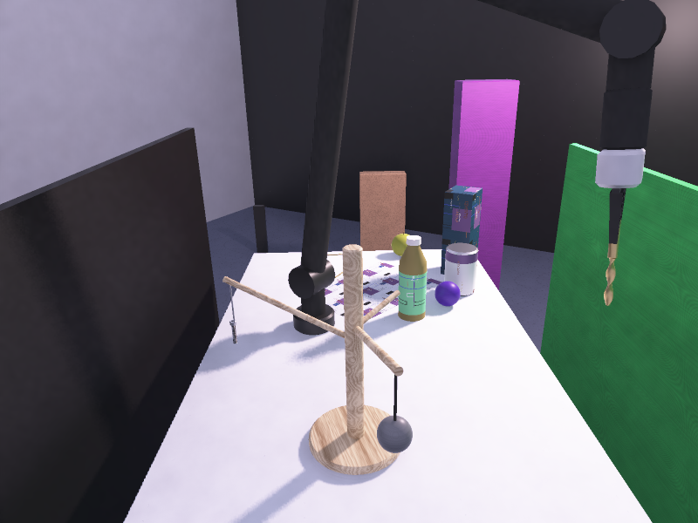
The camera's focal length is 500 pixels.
The depth of the can at <461, 267> is 115.1 centimeters.
The distance between the lens and the box at <461, 218> is 122.9 centimeters.
In camera coordinates, the ball at <447, 293> has a depth of 110.5 centimeters.
